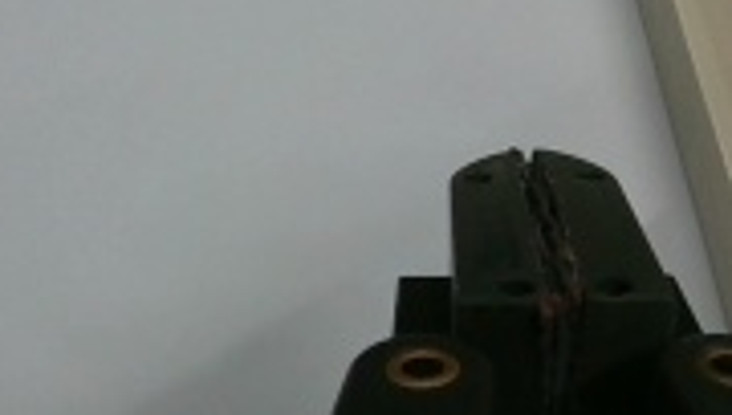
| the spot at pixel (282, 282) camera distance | 19.3 cm |
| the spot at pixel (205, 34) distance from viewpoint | 23.3 cm |
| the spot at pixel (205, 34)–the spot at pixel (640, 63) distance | 11.6 cm |
